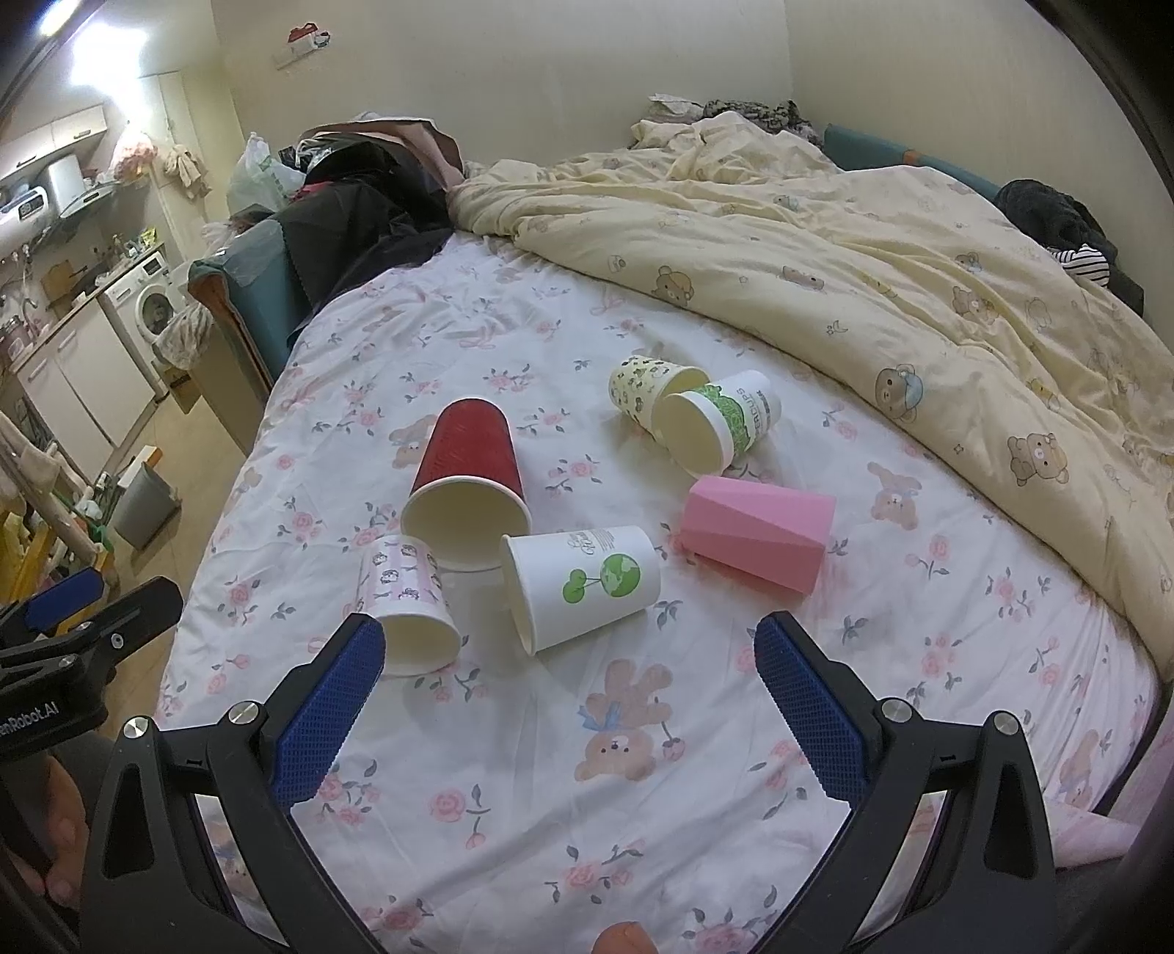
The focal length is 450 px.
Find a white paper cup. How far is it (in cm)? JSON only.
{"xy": [569, 584], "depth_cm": 23.3}
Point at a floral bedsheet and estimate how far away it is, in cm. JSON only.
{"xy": [454, 820], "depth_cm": 19.6}
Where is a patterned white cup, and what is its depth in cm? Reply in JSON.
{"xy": [401, 591], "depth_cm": 23.8}
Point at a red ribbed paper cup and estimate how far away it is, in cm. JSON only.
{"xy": [467, 501], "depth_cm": 27.9}
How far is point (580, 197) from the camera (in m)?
0.644
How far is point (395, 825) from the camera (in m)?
0.191
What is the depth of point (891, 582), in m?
0.245
